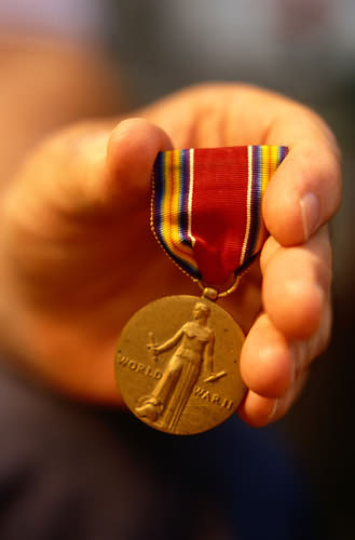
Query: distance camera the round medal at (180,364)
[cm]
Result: about 21.6 cm
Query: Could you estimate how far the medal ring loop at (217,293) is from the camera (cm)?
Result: about 22.5 cm
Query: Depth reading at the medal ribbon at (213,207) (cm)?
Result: about 22.1 cm
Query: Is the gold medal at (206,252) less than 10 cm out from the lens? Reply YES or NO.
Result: NO
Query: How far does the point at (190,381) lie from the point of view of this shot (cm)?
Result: about 21.7 cm
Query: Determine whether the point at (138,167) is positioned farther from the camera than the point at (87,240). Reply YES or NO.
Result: NO
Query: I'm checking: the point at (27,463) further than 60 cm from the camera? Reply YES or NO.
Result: NO
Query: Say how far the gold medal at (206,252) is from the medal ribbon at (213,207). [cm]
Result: about 1.2 cm
